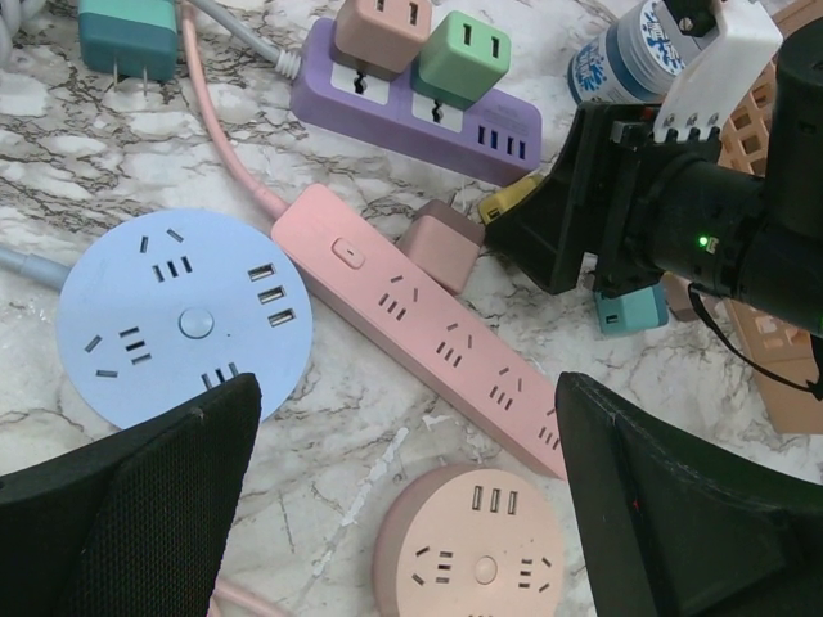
What lateral offset separates the green plug cube at [127, 28] from the gripper's fingertips (mm)? Use signs: + is right.
-135
In gripper-forward terms, how far away is the blue round socket hub from the tips (mm)?
82
Is the purple power strip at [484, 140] left or right of the gripper, and by how much (mm)? Use signs: + is right.
40
gripper pushed 100 mm where it points... still short of the green plug cube at [127, 28]?
yes
By how much should the gripper move forward to bring its tips level with the purple power strip (mm)?
223
